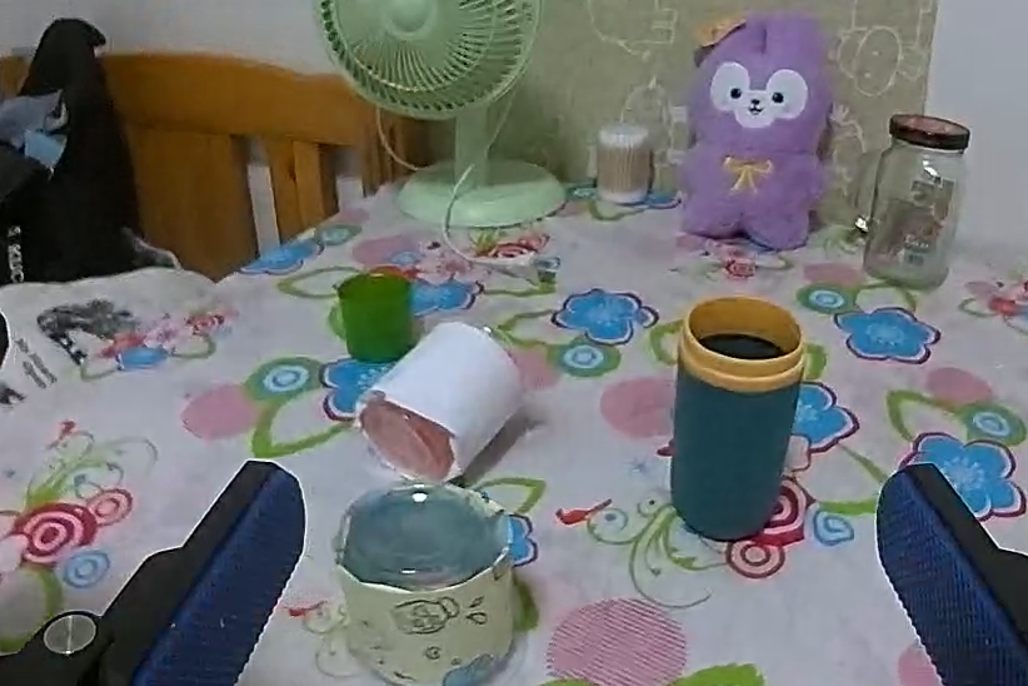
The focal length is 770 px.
Not the length, the width: how wide is the purple plush toy located at <752, 132>? Roughly 5 in.
whats closer to the camera the small green cup located at <373, 318> or the green desk fan located at <430, 35> the small green cup
i need the depth for the flowered tablecloth located at <719, 671> Close to 11 in.
For the white cup located at <443, 401> and the pale patterned cup located at <424, 600>, which is farther from the camera? Farther: the white cup
distance from camera to the small container located at <623, 158>? Its depth is about 31 in.
